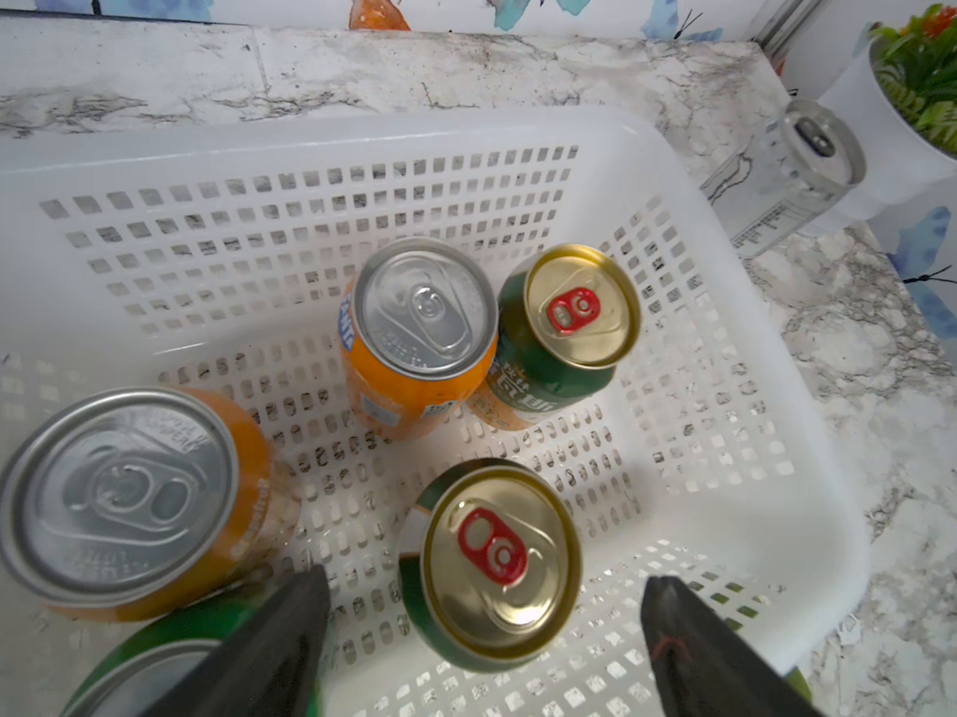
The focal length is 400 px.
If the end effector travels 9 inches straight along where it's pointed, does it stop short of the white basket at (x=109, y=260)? No.
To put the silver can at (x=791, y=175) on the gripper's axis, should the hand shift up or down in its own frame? Up.
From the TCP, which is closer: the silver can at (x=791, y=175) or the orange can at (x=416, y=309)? The orange can.
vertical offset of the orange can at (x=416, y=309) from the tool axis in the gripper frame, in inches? 1.5 inches up.
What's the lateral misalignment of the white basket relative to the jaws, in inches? 6.4 inches to the left.
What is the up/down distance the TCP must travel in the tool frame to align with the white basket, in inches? 1.9 inches up.
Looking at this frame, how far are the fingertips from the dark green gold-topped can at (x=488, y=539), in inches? About 1.4 inches.
